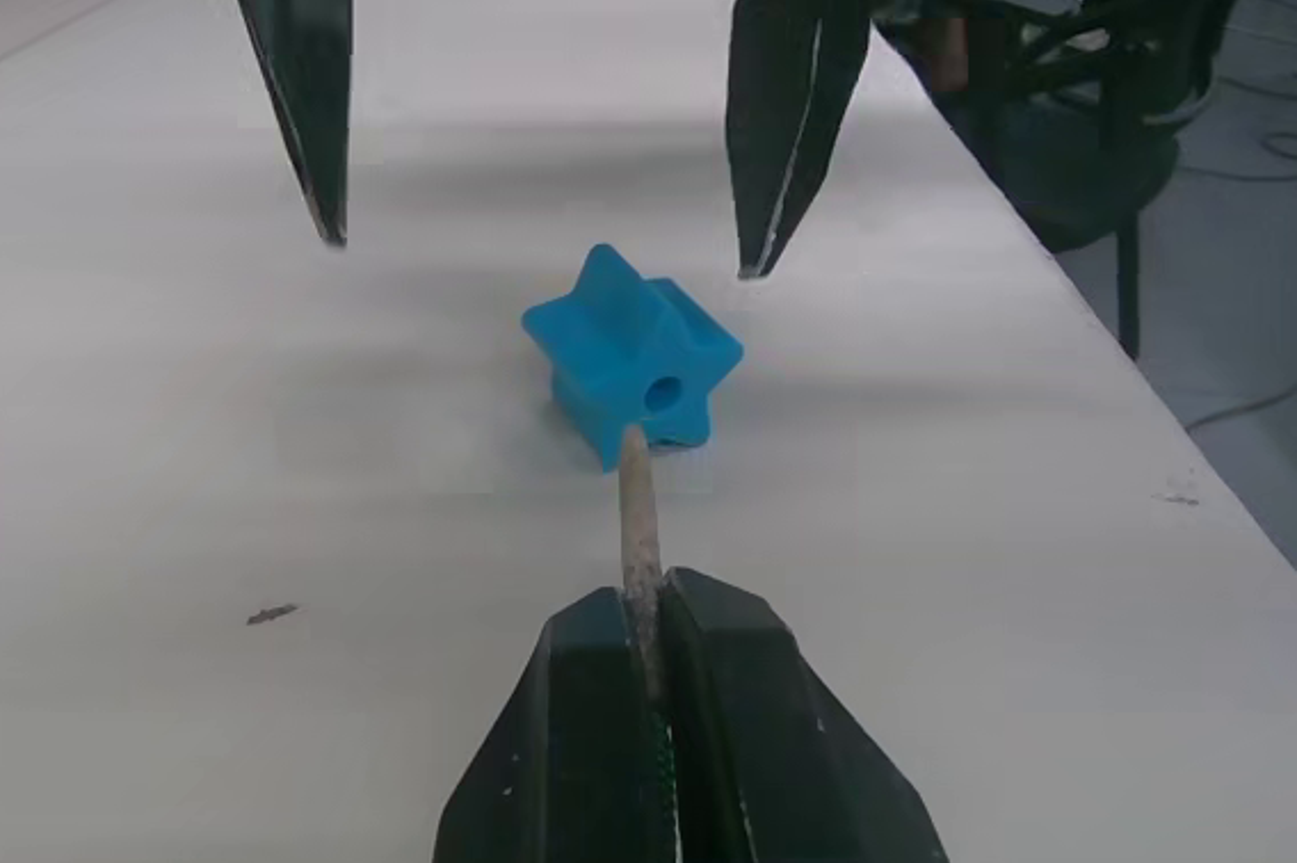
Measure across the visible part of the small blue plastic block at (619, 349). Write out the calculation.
Physical span ~ 3.8 cm
Edges: (568, 294), (705, 441)
Span in pixels = sqrt((705 - 568)**2 + (441 - 294)**2) = 201 px
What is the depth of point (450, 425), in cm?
17.5
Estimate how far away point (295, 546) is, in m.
0.15
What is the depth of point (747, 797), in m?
0.06
